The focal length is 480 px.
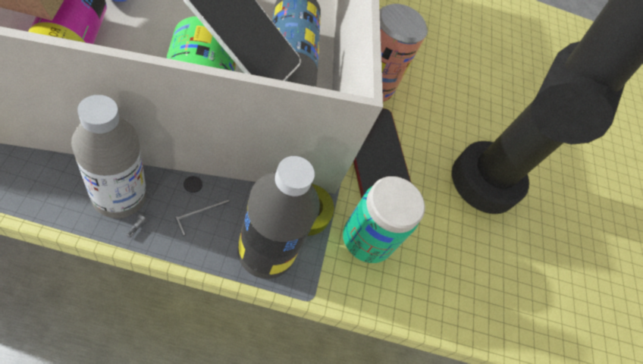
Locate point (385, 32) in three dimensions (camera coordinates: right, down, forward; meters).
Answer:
(0.077, -0.179, 0.577)

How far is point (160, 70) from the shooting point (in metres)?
0.414

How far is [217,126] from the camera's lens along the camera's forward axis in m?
0.479

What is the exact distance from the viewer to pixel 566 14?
90.3 centimetres

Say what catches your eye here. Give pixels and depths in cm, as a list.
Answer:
- coin (192, 184): 54.6 cm
- bottle (109, 158): 41.8 cm
- hex key (196, 212): 52.9 cm
- jar (384, 219): 47.0 cm

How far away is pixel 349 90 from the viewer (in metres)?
0.558

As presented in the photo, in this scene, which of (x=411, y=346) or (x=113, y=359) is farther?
(x=113, y=359)

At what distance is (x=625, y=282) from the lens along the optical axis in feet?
2.051

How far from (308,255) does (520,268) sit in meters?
0.269

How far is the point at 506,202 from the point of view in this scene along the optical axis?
1.972ft

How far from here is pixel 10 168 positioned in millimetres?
507

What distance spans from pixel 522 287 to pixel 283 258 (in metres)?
0.309

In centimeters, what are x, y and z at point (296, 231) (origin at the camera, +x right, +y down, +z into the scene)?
(-2.2, 4.3, 41.6)

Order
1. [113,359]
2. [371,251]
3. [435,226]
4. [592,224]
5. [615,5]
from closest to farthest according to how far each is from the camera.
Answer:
[615,5] < [371,251] < [435,226] < [592,224] < [113,359]

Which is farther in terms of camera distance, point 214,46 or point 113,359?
point 113,359

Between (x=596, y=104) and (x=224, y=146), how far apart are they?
14.36 inches

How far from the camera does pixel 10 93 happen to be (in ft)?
1.467

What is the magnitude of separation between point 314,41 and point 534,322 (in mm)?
436
